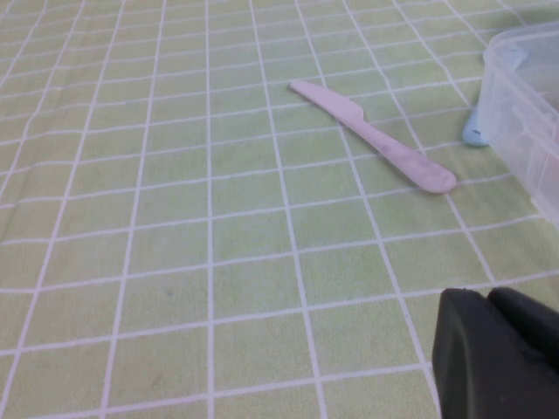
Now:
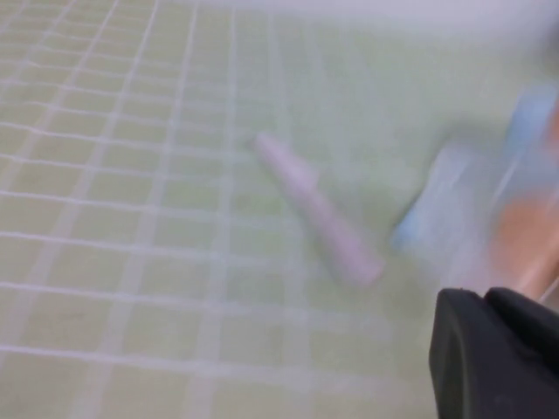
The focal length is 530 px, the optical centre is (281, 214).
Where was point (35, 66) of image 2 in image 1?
[67, 71]
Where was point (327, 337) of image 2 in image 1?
[414, 259]
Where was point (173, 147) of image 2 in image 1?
[216, 114]
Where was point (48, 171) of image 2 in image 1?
[108, 166]
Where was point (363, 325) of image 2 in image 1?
[449, 239]
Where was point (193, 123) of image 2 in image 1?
[229, 85]
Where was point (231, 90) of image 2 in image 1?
[256, 43]
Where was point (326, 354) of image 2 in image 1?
[417, 275]
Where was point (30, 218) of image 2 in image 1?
[104, 213]
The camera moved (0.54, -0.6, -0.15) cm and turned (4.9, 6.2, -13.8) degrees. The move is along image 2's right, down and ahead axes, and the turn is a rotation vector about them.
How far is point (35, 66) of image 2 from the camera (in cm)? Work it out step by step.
Same point in image 1: (67, 71)
Lens distortion: small
Corrected for the turn = (67, 71) rotated by (-4.9, -6.2, 13.8) degrees = (40, 58)
Shift in y = 58 - 66 = -8 px, too small to triangulate
Depth ~ 50.2 cm
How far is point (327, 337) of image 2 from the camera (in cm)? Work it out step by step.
Same point in image 1: (414, 259)
Lens distortion: small
Corrected for the turn = (414, 259) rotated by (-4.9, -6.2, 13.8) degrees = (336, 327)
Shift in y = 327 - 337 = -10 px
Pixels from centre = 327 - 214 = 113 px
Depth = (focal length * move down - pixels from centre * move ahead) / shift = (530 * (-0.6) - 113 * (-0.15)) / (-10) = (-318 - (-16.95)) / (-10) = -301.05 / (-10) = 30.1 cm
